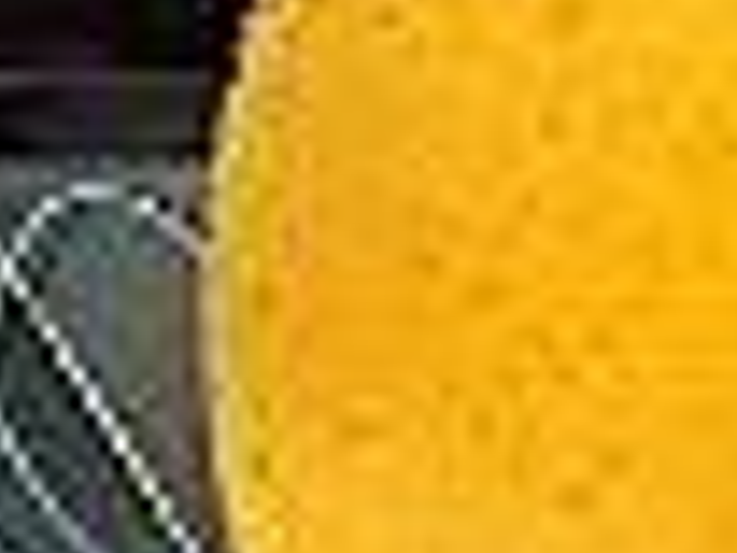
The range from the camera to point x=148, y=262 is 53.9 cm.
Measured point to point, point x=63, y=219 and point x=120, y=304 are 4.8 cm apart.
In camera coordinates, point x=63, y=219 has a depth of 56.3 cm.
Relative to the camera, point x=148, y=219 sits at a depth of 53.6 cm.
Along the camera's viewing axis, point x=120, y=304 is 54.9 cm out.
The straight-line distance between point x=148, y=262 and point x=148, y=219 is 1.8 cm.
